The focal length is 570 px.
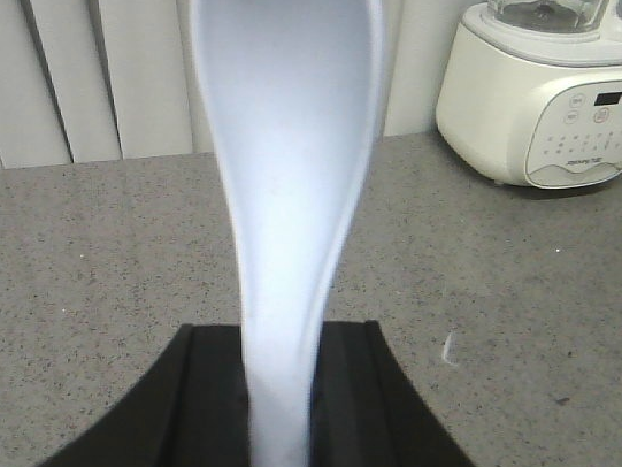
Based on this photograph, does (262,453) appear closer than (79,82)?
Yes

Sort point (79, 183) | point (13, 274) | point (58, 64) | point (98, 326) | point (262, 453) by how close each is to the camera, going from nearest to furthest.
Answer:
point (262, 453), point (98, 326), point (13, 274), point (58, 64), point (79, 183)

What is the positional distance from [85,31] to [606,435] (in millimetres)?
624

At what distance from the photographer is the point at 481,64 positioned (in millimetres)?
650

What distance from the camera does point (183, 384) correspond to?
9.0 centimetres

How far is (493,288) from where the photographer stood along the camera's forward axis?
1.885 feet

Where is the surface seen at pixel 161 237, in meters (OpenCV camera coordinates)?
(-0.162, 0.005, 0.607)

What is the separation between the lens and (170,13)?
62.9 cm

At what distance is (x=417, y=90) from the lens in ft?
2.508

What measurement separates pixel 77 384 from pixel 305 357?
41.7cm

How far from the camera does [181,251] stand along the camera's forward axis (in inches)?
23.24

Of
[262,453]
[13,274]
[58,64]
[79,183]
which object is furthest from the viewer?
[79,183]

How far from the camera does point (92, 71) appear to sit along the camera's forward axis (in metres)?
0.639

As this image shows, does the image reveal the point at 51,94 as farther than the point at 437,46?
No

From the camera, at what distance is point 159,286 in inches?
21.60

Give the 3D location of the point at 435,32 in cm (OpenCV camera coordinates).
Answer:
(15.5, -25.1, 71.6)

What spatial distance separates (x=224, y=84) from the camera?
10.9 centimetres

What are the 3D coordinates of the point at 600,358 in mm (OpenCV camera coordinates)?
(250, 108, 514)

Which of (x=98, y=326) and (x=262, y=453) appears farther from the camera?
(x=98, y=326)

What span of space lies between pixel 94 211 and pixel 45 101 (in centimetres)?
14.4

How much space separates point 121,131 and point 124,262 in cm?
20.4

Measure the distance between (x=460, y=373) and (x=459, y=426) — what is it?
5.2 centimetres

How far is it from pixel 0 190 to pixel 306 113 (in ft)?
2.159
